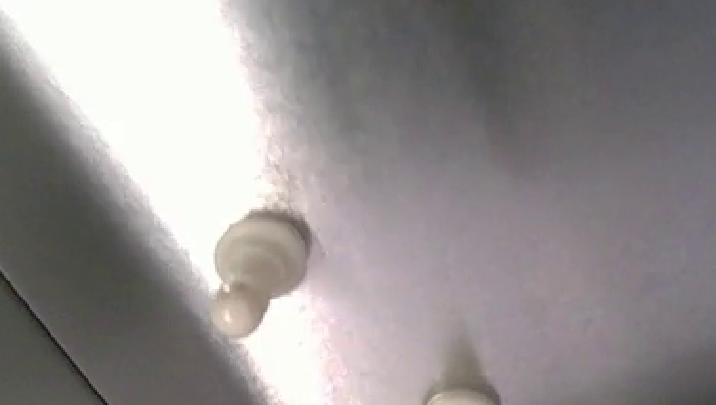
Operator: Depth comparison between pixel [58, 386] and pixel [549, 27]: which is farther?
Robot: Pixel [58, 386] is further.
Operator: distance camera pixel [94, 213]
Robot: That's 0.149 m.
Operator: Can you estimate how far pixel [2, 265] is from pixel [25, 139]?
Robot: I get 0.026 m.
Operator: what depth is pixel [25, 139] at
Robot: Looks like 0.145 m.
